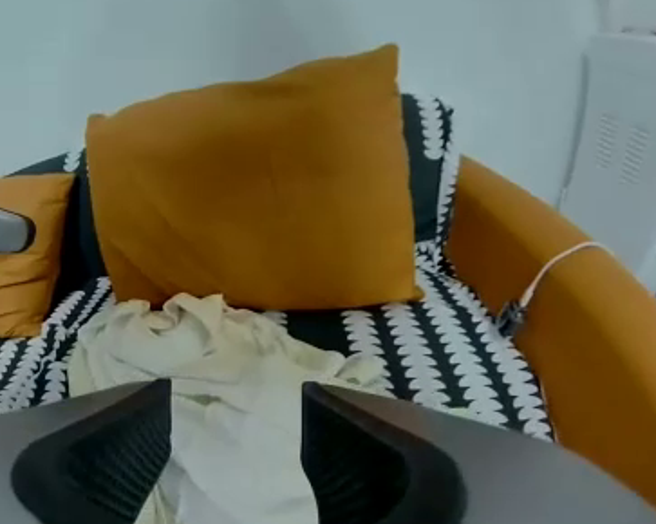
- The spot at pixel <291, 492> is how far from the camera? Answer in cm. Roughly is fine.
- 19 centimeters
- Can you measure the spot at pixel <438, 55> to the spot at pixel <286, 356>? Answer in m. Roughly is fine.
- 0.58 meters
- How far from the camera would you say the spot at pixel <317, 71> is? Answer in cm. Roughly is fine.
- 33 centimeters
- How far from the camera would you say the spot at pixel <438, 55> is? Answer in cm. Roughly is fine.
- 45 centimeters
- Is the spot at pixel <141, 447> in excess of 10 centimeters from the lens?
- No
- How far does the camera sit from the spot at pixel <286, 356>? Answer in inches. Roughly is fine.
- 12 inches
